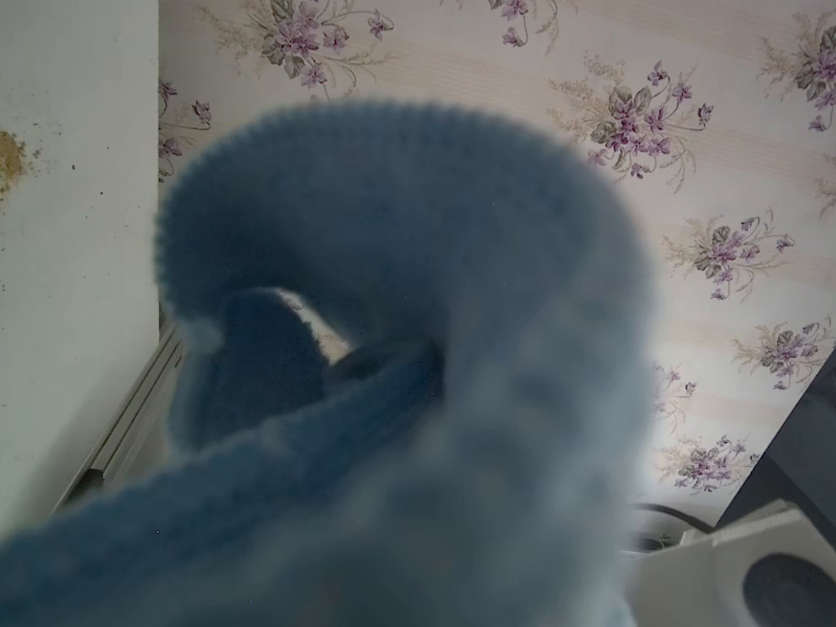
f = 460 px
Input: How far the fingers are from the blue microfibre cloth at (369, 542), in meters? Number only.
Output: 0.022
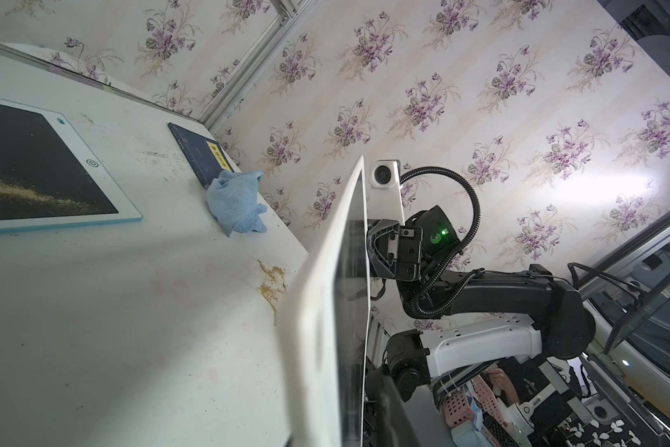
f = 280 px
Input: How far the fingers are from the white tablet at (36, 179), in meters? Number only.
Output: 0.430
